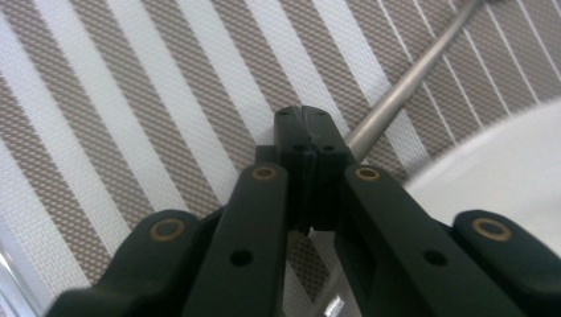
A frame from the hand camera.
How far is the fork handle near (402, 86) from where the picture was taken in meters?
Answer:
0.108
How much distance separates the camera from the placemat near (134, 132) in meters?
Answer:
0.101
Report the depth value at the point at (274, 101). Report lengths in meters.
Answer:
0.104
